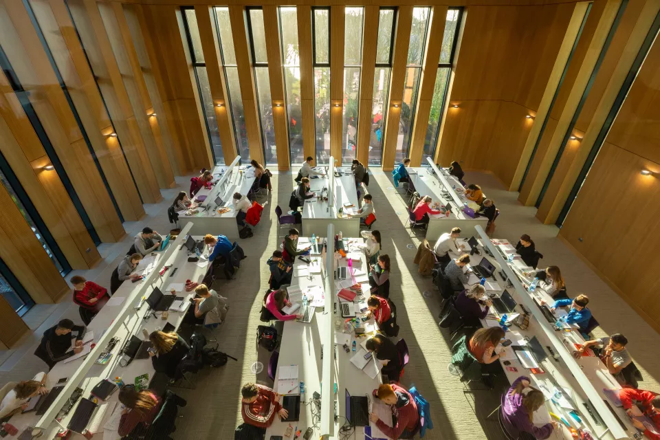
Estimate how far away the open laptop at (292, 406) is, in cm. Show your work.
Endpoints: (291, 394), (291, 421)
Actual span ≈ 36.9 cm
Apparent span = 421 − 394 = 27 px
Focal length ≈ 320 px
Distance = focal length × actual span / apparent span = 320 × 36.9 / 27 = 437.3 cm
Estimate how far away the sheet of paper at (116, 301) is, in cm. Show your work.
Endpoints: (105, 305), (125, 298)
Actual span ≈ 40.4 cm
Apparent span = √((125 − 105)² + (305 − 298)²) = 21 px
Distance = focal length × actual span / apparent span = 320 × 40.4 / 21 = 615.6 cm
